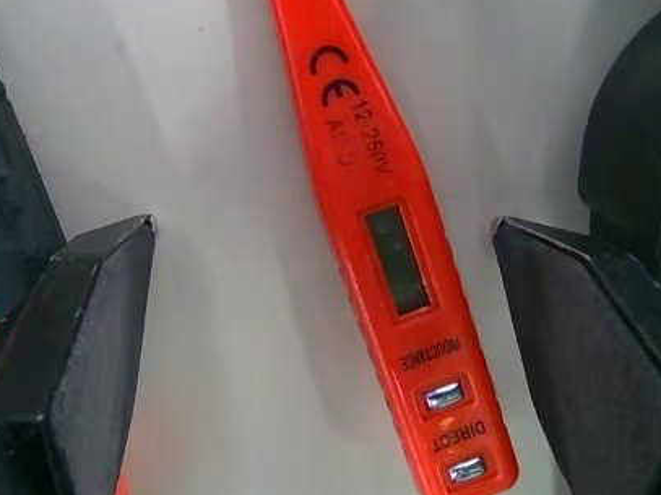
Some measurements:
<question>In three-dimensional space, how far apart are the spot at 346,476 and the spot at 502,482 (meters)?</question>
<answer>0.026 m.</answer>
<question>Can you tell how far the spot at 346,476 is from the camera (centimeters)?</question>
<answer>11.6 cm.</answer>
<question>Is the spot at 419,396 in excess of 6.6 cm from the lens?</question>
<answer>Yes.</answer>
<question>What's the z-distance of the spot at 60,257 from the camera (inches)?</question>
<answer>3.2 in.</answer>
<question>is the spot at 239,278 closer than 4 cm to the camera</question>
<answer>No.</answer>
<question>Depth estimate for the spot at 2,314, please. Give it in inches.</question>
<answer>3.4 in.</answer>
